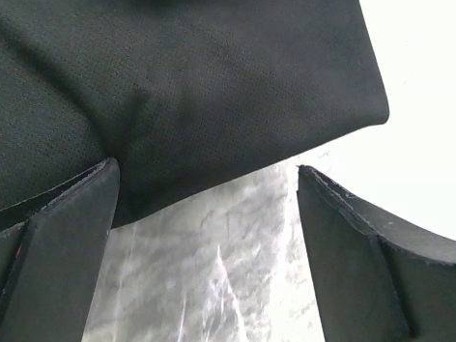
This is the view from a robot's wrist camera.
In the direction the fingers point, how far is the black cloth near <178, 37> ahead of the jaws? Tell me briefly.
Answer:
The black cloth near <178, 37>: 2.0 inches.
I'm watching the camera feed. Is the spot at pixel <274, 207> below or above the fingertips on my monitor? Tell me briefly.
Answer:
The spot at pixel <274, 207> appears below the fingertips in the frame.
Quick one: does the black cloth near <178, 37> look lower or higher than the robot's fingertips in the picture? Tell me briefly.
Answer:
The black cloth near <178, 37> is higher in the picture.
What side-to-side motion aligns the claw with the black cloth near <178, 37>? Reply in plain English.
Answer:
Roughly 0.5 inches to the left for the black cloth near <178, 37>.
